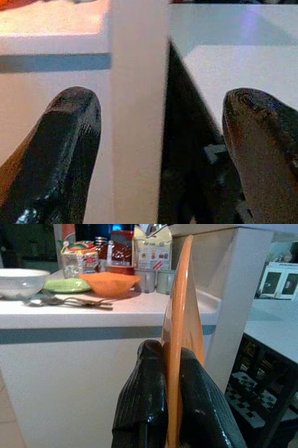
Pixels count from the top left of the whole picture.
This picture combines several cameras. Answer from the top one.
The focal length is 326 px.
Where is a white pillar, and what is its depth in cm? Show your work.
Location: (138, 45)
Opposite edges: (110, 82), (165, 82)
Apparent span = 165 - 110 = 55 px
Physical span ~ 9.5 cm
Distance from the camera = focal length * physical span / apparent span = 326 * 9.5 / 55 = 56.3 cm
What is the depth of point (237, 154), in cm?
9.6
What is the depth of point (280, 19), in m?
0.89
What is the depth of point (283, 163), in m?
0.07
